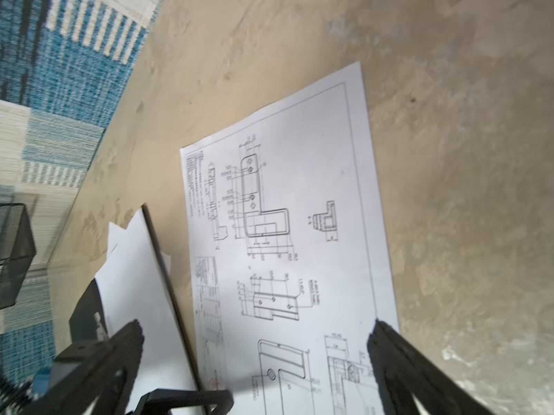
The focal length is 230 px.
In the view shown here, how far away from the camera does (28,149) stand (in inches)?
16.17

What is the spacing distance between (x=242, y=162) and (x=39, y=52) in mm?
370

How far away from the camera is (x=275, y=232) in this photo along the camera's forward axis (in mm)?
206

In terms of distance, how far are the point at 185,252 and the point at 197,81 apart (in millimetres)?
192

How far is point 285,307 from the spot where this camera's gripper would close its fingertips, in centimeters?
11.2

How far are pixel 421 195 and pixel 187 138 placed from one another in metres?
0.245

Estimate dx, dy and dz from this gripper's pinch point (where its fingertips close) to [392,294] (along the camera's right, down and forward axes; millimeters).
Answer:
(82, 2, 63)

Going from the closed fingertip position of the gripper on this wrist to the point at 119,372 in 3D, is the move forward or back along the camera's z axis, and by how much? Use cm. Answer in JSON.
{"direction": "back", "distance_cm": 1.8}

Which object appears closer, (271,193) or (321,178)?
(321,178)

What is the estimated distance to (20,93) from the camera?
0.336 meters

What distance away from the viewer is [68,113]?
394 millimetres

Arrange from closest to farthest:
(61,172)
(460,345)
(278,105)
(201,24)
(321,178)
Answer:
(460,345)
(321,178)
(278,105)
(201,24)
(61,172)

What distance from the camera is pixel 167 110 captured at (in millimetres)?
301

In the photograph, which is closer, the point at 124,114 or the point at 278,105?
the point at 278,105

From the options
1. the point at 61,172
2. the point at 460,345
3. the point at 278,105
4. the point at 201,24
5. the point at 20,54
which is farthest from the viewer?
the point at 61,172

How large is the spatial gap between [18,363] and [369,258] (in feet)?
3.301

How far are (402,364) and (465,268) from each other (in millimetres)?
88

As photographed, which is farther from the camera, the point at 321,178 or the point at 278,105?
the point at 278,105

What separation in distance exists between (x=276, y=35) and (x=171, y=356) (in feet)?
1.177

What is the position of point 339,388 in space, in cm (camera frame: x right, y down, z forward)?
(4.5, 12.4, 17.6)

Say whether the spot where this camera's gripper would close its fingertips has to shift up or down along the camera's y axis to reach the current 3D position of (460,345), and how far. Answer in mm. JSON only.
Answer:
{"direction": "down", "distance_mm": 22}

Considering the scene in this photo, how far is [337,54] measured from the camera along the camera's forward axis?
17.6cm

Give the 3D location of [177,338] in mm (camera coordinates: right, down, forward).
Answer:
(-125, 152, 282)

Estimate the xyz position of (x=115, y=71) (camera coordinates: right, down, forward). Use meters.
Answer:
(-0.280, -0.222, 0.378)

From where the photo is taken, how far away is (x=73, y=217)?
1.753 feet

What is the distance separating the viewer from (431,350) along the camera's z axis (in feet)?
0.481

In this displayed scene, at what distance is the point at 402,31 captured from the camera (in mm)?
153
